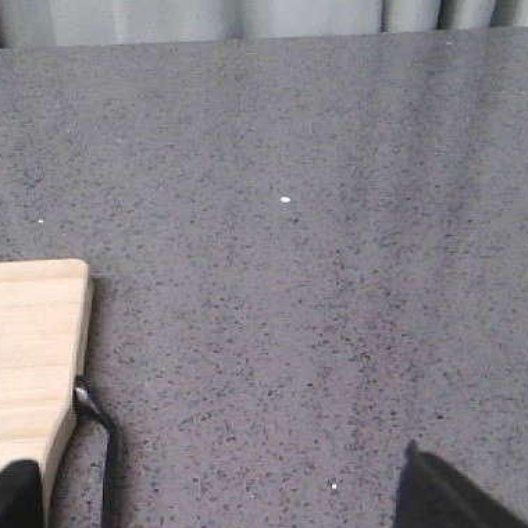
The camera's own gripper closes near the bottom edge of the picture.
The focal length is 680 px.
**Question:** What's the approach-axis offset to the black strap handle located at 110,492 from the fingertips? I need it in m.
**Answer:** 0.135

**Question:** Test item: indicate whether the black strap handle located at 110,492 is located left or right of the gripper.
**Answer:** left

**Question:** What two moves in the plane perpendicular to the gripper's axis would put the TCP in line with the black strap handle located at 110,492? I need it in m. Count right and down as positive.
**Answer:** (-0.046, 0.091)

